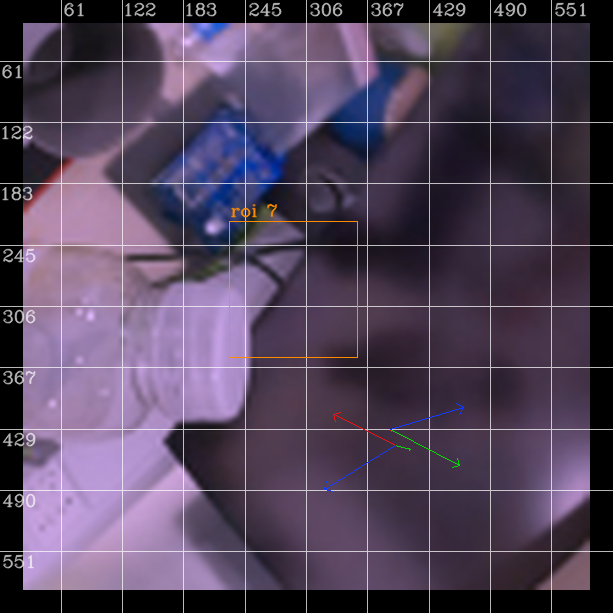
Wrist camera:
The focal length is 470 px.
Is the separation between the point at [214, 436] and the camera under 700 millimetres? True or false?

true

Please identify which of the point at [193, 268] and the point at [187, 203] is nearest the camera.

the point at [187, 203]

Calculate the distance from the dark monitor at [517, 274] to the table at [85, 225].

361 millimetres

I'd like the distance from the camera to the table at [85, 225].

386 millimetres

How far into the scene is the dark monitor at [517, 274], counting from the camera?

322 millimetres

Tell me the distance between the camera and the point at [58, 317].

91 millimetres

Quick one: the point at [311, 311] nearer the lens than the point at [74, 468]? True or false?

true

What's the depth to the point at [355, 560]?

331 millimetres

